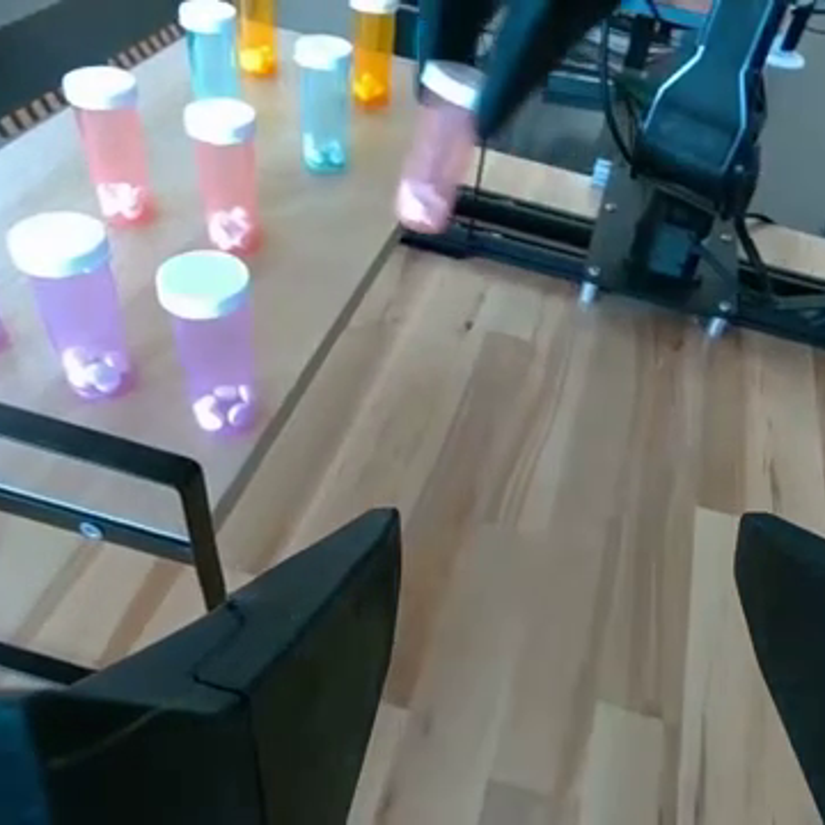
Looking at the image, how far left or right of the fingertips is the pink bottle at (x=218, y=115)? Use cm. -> Looks like 13.1 cm to the left.
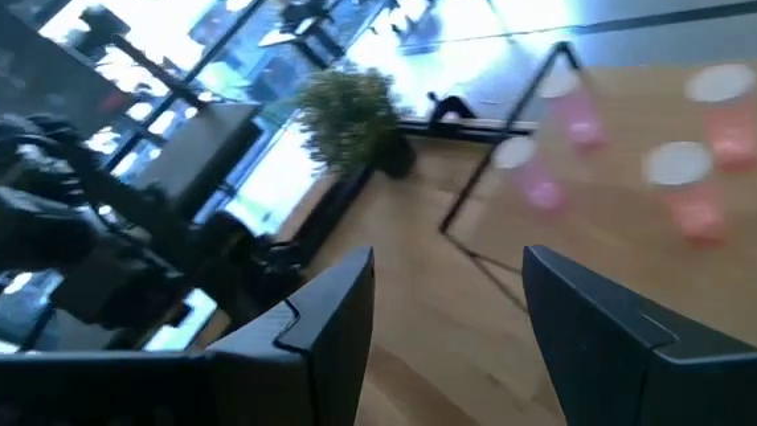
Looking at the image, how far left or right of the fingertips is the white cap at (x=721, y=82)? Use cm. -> Looks like 14.8 cm to the right.
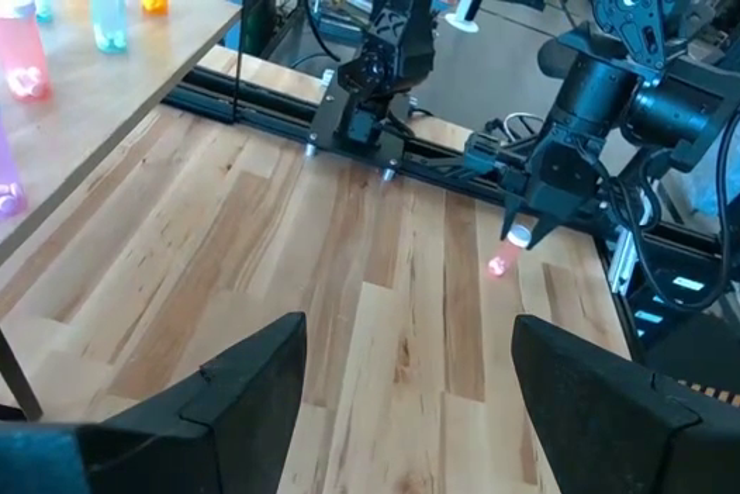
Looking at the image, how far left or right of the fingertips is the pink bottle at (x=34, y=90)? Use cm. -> Looks like 23.6 cm to the left.
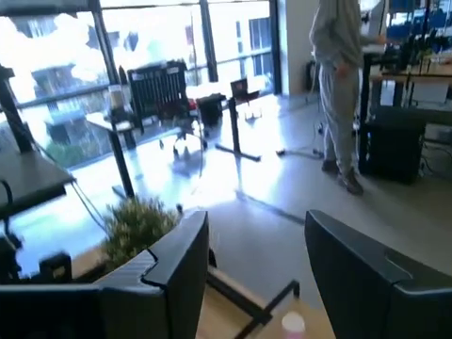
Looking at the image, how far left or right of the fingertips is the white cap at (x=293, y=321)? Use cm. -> Looks like 6.2 cm to the right.
